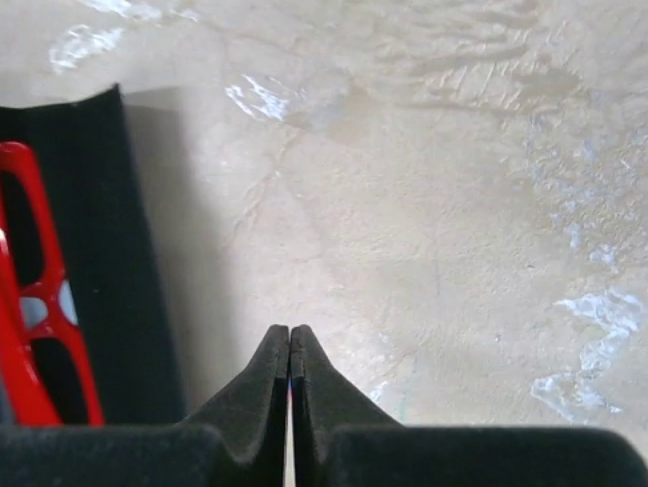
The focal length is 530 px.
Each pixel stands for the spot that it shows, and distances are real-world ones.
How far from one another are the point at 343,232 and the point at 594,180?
0.095m

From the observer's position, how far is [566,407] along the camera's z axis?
219 mm

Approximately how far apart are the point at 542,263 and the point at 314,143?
0.101 metres

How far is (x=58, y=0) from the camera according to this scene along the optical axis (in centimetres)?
20.5

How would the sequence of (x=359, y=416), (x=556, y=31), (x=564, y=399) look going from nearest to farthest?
1. (x=359, y=416)
2. (x=556, y=31)
3. (x=564, y=399)

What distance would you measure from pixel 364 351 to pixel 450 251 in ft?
0.180

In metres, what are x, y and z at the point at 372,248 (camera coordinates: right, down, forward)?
(0.019, 0.002, 0.213)

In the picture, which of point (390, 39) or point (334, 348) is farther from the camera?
point (334, 348)

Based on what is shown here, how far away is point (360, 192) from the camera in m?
0.209

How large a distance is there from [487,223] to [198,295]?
12.3cm

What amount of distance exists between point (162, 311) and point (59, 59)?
0.110m

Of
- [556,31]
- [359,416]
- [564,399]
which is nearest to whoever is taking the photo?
[359,416]

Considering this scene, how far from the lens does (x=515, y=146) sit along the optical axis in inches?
7.92

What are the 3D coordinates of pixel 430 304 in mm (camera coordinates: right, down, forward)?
(43, 25, 216)

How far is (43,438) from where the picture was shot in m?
0.032

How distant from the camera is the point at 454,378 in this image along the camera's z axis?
8.70 inches

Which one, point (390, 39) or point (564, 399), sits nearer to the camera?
point (390, 39)

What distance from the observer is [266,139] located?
0.208 metres

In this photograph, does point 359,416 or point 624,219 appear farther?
point 624,219

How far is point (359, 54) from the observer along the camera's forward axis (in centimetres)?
20.0

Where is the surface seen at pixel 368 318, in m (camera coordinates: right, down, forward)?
(0.019, 0.031, 0.219)

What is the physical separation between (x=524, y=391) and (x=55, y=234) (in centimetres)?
20.8

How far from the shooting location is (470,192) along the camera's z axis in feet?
0.675
